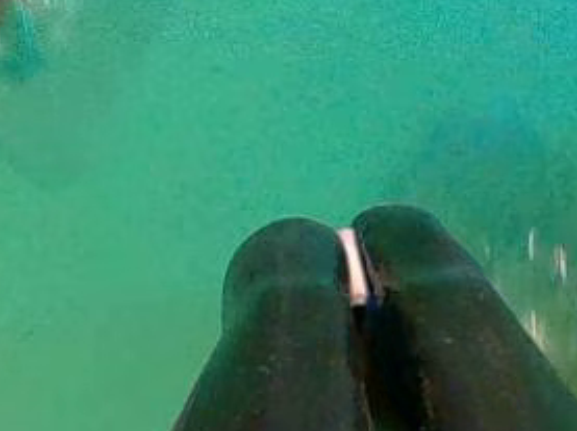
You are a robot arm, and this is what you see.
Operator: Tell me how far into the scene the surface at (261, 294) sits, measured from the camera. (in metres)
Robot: It's 0.077 m away.
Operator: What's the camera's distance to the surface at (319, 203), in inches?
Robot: 5.9 in.
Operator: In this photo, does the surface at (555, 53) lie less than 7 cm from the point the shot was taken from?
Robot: no
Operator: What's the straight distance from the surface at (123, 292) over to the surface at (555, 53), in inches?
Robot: Best guess: 3.6 in.
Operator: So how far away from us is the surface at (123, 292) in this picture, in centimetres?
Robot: 16.7 cm or so.
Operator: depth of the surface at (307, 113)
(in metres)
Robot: 0.148 m, roughly.
